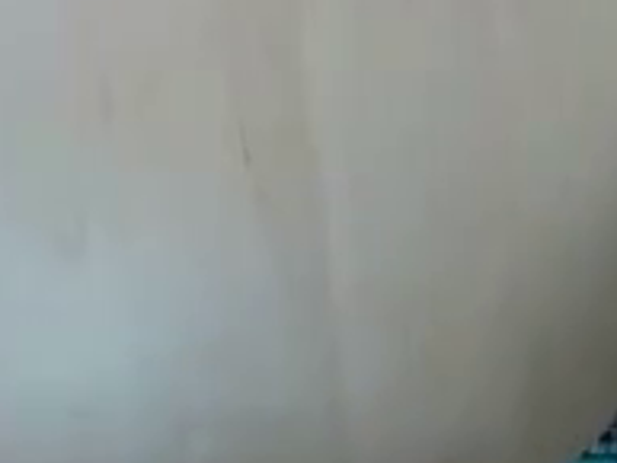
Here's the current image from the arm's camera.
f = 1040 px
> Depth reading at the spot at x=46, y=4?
12.0 centimetres.
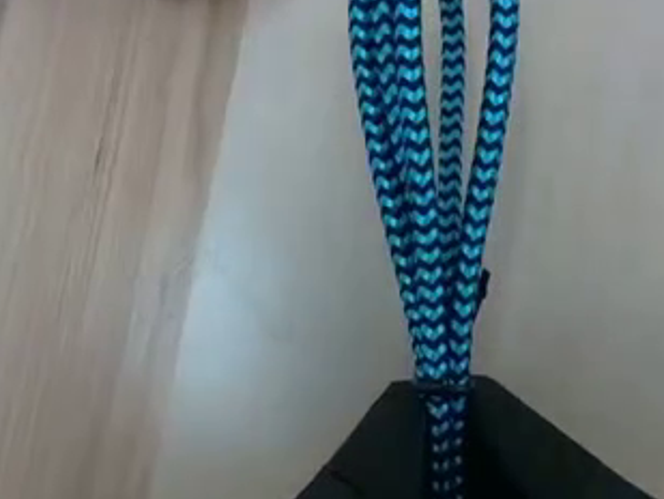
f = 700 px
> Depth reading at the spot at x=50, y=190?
12.8 centimetres.
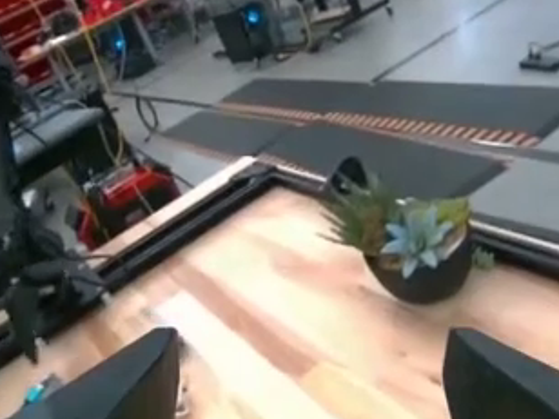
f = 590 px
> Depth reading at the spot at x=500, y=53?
361.0 centimetres.
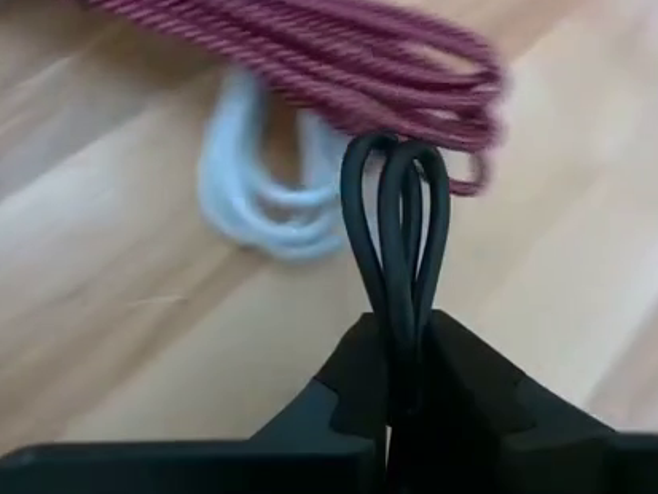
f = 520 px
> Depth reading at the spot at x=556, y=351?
14.2 centimetres.
